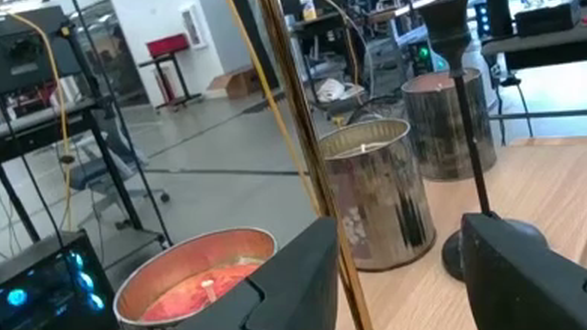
Q1. Checking: how far is the spot at pixel 441,142 from my camera right now?
A. 65.1 centimetres B. 42.9 centimetres
A1. B.

Q2. From the camera's point of view, is the spot at pixel 398,157 more than 20 centimetres away?
A. Yes B. No
A2. A.

Q3. Okay, how far behind the spot at pixel 553,204 does the spot at pixel 32,140 sit?
A. 209.7 centimetres B. 104.2 centimetres C. 422.2 centimetres D. 51.7 centimetres
A3. A.

Q4. Is it the spot at pixel 23,125 or the spot at pixel 346,20 that's closer to the camera?
A. the spot at pixel 346,20 B. the spot at pixel 23,125
A4. B.

Q5. From this vantage point, how far off is the spot at pixel 410,118?
A. 44.3 centimetres B. 21.6 centimetres
A5. A.

Q6. What distance is there between the spot at pixel 410,118 and the spot at pixel 23,125?
A. 429.4 centimetres B. 774.9 centimetres C. 237.9 centimetres
A6. C.

